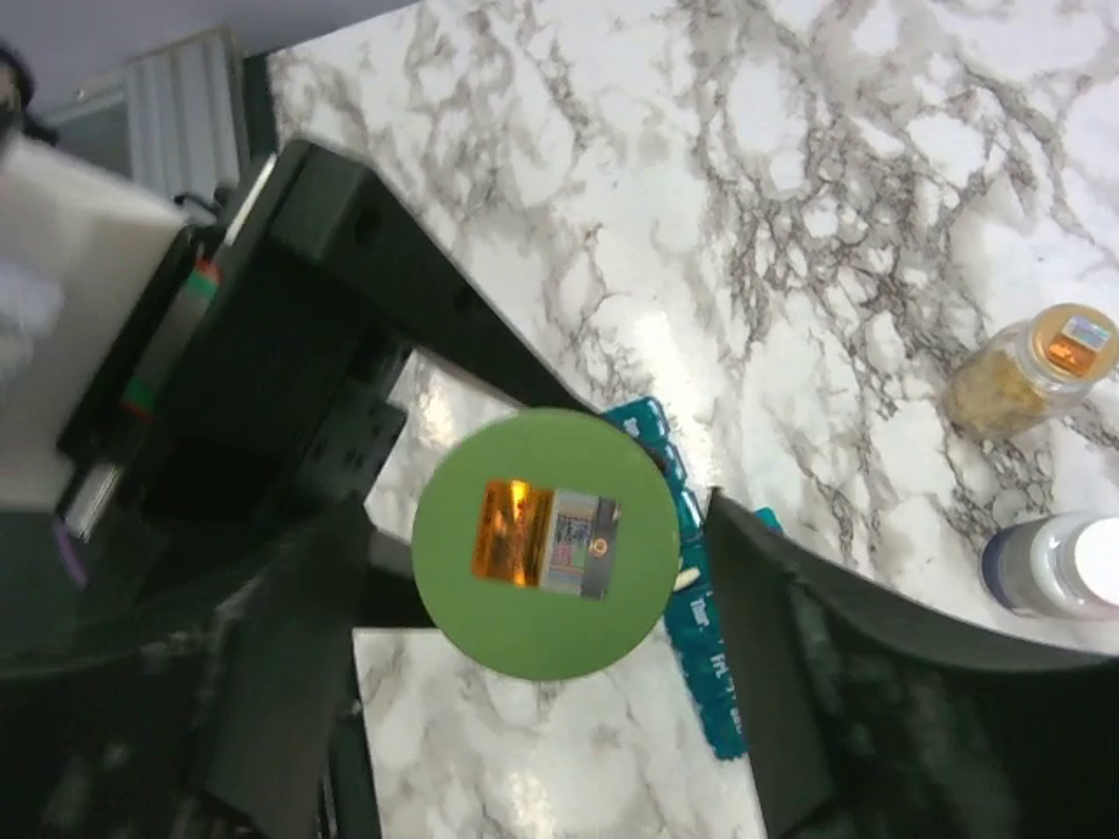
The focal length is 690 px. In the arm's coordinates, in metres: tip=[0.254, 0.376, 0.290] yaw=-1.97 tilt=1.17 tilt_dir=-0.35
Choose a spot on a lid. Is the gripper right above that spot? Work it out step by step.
Lid: pixel (1074, 339)
Where the gripper would land: (536, 513)
Gap right in the picture: about 0.220 m
Gap up in the picture: about 0.098 m
Picture right, in the arm's axes = (cos(yaw), sin(yaw)) = (cos(-1.97), sin(-1.97)) = (-0.389, -0.921)
Picture up, in the arm's axes = (-sin(yaw), cos(yaw)) = (0.921, -0.389)
Move = gap right * picture right + gap up * picture up = 0.220 * (-0.389, -0.921) + 0.098 * (0.921, -0.389) = (0.005, -0.241) m
Target = tip + move = (0.254, 0.376) + (0.005, -0.241) = (0.259, 0.135) m
Distance to move = sqrt(0.005^2 + (-0.241)^2) = 0.241 m
Lined up (within 0.02 m)? 0.241 >= 0.02, so no
